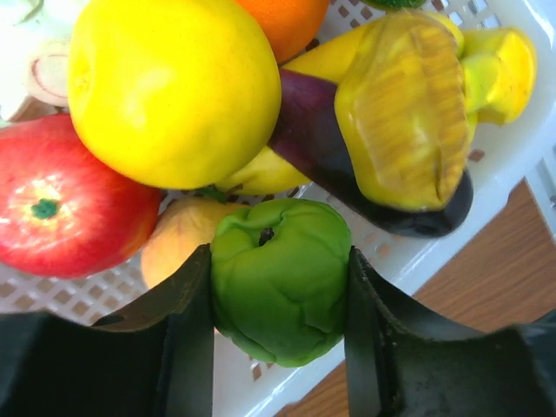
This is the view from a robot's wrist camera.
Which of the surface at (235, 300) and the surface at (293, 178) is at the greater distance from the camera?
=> The surface at (293, 178)
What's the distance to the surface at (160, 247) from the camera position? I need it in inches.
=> Approx. 7 inches
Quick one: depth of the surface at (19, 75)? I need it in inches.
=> Approx. 5 inches
